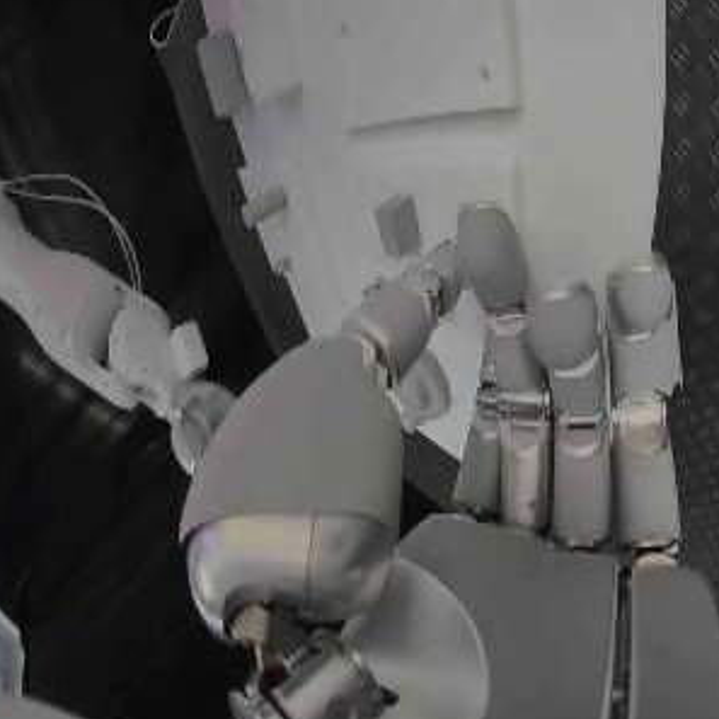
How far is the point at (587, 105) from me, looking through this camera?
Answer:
7.5 cm
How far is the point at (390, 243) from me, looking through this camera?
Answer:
15.5 cm
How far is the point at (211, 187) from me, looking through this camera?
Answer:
57.5 cm
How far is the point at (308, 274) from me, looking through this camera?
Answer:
31.2 cm
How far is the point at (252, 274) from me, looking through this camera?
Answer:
60.7 cm
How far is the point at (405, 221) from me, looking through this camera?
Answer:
15.2 cm
